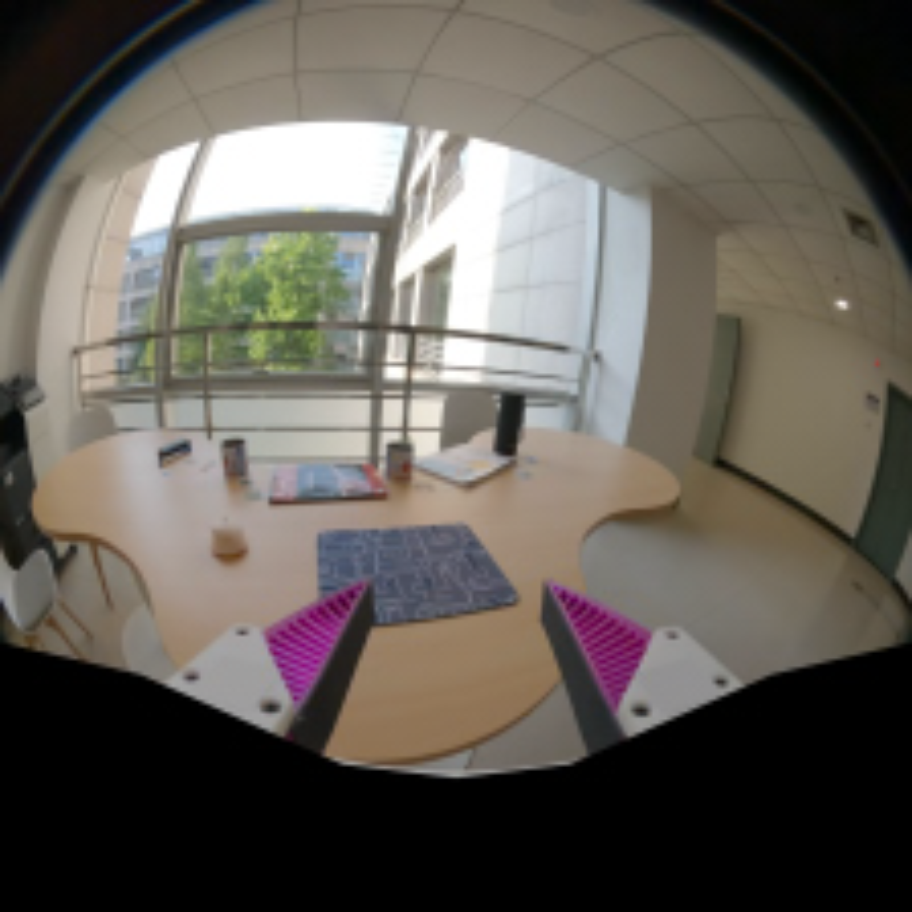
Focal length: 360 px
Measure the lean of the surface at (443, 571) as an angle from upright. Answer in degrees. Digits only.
90
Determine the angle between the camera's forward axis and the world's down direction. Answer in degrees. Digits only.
70
